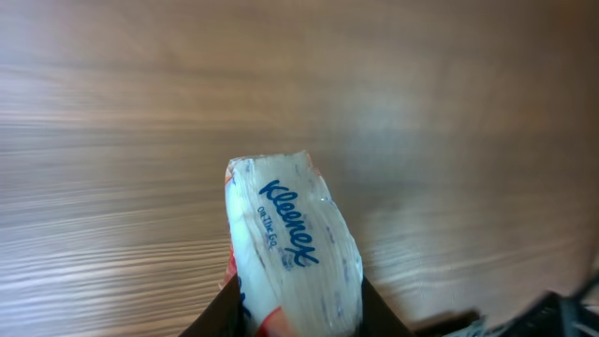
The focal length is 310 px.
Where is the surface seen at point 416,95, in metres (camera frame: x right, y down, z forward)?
(0.150, -0.096, 0.389)

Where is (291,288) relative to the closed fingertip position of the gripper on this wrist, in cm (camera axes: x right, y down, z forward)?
(-0.1, -0.6, -2.6)

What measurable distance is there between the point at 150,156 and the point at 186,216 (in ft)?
0.235

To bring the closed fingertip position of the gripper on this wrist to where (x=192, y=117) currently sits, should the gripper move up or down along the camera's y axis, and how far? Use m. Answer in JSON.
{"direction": "up", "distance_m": 0.084}

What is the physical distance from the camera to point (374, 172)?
0.395 metres

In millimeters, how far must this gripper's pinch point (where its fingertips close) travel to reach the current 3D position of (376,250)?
364

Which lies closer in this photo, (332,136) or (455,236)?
(332,136)

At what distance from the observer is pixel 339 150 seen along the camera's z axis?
1.200ft

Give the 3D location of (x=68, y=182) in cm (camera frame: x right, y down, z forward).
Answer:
(-20.5, 1.1, 26.7)

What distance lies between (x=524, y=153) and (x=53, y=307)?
2.202ft

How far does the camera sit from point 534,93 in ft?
1.564

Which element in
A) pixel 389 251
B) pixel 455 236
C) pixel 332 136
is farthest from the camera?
pixel 455 236

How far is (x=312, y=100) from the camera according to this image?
336 mm

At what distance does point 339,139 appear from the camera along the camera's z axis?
0.362 meters

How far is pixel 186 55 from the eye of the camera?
0.278 m

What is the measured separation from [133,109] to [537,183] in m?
0.646

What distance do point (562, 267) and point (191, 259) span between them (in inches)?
30.59

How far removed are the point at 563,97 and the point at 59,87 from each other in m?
0.698

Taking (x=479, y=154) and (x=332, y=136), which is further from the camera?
(x=479, y=154)

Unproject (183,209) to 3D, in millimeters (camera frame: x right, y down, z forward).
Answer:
(-119, 41, 312)

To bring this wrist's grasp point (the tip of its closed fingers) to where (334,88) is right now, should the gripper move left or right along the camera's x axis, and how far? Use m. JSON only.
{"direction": "right", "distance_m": 0.040}

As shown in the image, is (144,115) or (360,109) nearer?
(144,115)

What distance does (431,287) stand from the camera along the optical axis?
1.655ft

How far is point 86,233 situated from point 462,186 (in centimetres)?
49.2

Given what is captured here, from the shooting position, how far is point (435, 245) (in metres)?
0.480

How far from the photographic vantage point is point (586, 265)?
70.0 centimetres

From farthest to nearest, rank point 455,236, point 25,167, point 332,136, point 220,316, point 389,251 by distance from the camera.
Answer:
point 455,236, point 389,251, point 332,136, point 25,167, point 220,316
